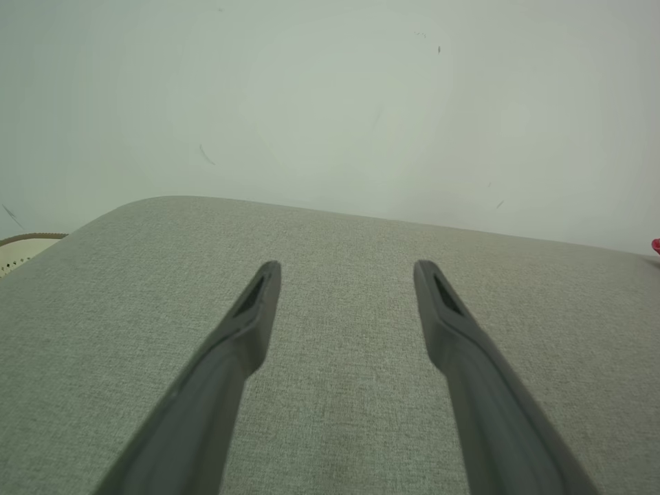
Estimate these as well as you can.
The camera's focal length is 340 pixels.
### How far back from the lens is point (416, 84)? I need it in centimeters.
Roughly 52 centimetres

### Which object, point (454, 361) or point (317, 460), has more distance to the camera?
Point (317, 460)

### Would point (258, 170) be more than 85 centimetres from the camera in this shot? Return a boolean.
False

### Of the two, point (241, 436) and point (659, 298), which one is farther back?
Point (659, 298)

